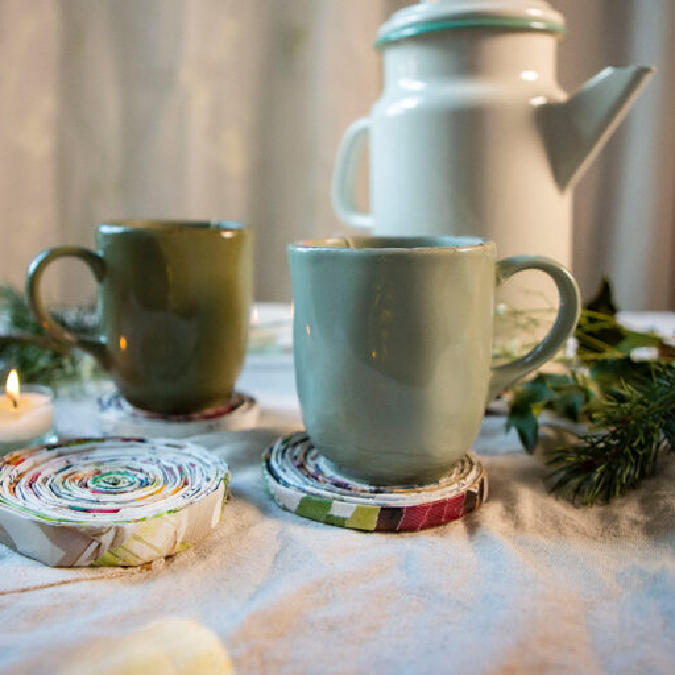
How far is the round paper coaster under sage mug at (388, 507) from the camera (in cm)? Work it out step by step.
Endpoints: (261, 473), (484, 501)
True size ≈ 13.4 cm
Apparent size = √((484 - 261)² + (501 - 473)²) = 225 px
Focal length ≈ 760 px
Depth = focal length · true size / apparent size = 760 · 13.4 / 225 = 45.3 cm
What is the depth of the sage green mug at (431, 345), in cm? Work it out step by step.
Endpoints: (293, 318), (579, 318)
True size ≈ 16.6 cm
Apparent size = 579 - 293 = 286 px
Depth = focal length · true size / apparent size = 760 · 16.6 / 286 = 44.1 cm
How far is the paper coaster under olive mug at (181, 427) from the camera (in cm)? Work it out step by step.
Endpoints: (97, 416), (259, 415)
True size ≈ 12.9 cm
Apparent size = √((259 - 97)² + (416 - 415)²) = 162 px
Depth = focal length · true size / apparent size = 760 · 12.9 / 162 = 60.5 cm
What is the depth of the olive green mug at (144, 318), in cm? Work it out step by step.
Endpoints: (26, 298), (252, 298)
True size ≈ 17.3 cm
Apparent size = 252 - 26 = 226 px
Depth = focal length · true size / apparent size = 760 · 17.3 / 226 = 58.2 cm
